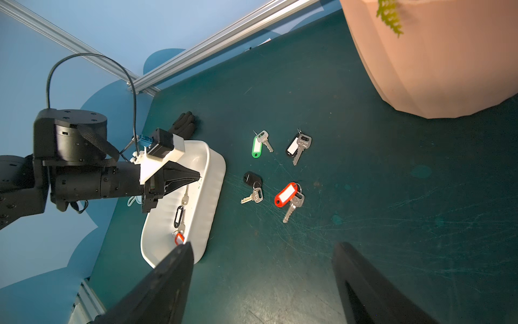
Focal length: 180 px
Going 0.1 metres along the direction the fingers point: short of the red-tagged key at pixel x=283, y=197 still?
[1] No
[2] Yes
[2]
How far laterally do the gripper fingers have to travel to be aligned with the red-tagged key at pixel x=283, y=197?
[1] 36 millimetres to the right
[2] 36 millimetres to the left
[1]
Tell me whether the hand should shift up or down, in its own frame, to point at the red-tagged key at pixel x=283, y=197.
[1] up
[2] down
[2]
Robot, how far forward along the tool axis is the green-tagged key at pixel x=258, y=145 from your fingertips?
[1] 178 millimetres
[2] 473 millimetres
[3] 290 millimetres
[3]
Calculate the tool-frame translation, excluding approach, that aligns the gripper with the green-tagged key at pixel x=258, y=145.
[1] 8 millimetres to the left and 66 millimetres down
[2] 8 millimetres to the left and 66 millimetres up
[1]
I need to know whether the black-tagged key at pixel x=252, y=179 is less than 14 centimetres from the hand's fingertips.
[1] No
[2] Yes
[1]
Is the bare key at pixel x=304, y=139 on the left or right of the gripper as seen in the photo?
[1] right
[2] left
[1]
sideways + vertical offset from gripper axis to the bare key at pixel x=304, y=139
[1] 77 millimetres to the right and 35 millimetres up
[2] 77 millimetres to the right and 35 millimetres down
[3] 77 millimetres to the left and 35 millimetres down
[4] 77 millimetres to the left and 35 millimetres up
[2]
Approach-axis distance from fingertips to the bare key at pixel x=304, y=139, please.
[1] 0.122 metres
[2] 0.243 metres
[2]
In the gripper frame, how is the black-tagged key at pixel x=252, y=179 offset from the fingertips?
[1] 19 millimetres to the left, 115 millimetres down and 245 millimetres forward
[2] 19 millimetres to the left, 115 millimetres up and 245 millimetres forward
[1]
